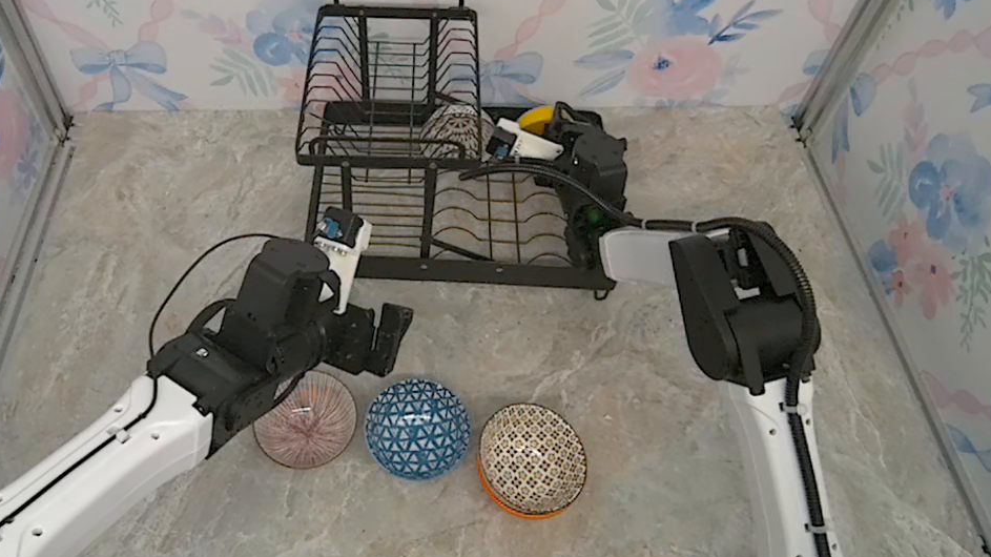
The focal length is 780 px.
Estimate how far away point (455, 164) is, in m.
0.85
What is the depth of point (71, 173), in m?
1.17
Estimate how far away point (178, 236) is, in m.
1.09
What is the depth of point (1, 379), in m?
0.97
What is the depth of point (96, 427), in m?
0.52
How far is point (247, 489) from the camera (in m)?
0.87
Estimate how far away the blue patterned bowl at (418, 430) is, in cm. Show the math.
Real span ≈ 12.4 cm
Edge pixels: (363, 430), (473, 430)
Apparent span = 473 - 363 = 110 px
Distance = focal length * real span / apparent span = 780 * 12.4 / 110 = 87.9 cm
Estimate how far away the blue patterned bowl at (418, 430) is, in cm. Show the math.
Real span ≈ 11.4 cm
Edge pixels: (418, 377), (418, 482)
Apparent span = 482 - 377 = 105 px
Distance = focal length * real span / apparent span = 780 * 11.4 / 105 = 84.7 cm
